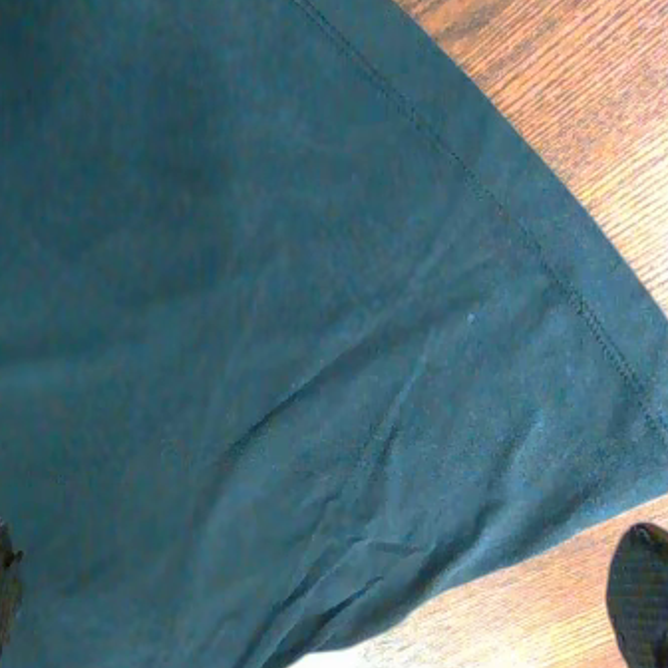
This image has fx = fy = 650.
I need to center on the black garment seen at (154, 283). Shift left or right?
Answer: Left
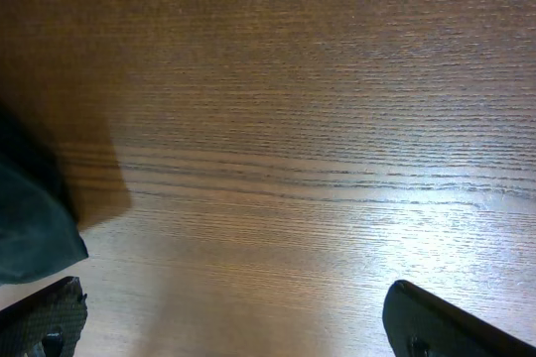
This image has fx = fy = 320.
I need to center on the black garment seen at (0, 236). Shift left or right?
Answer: Left
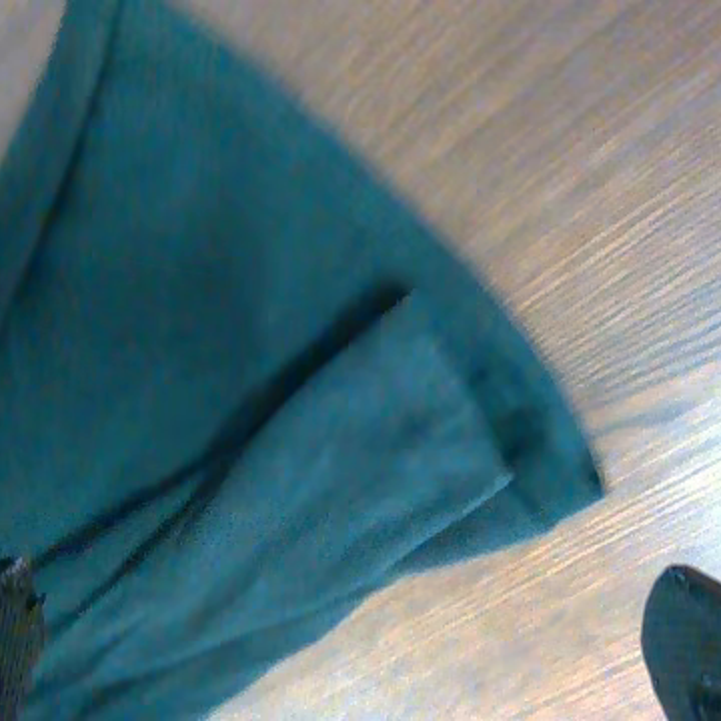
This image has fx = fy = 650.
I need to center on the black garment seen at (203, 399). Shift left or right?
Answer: Left
